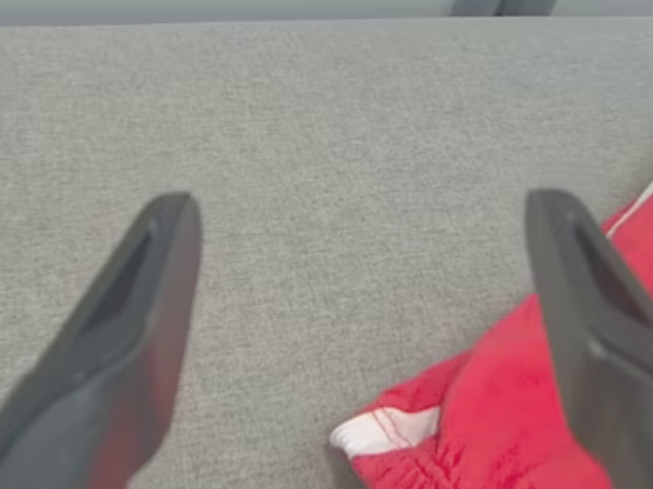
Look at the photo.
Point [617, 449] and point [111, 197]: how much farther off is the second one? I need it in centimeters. 24.2cm.
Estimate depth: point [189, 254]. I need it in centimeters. 10.2cm.
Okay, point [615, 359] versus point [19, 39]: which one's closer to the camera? Point [615, 359].
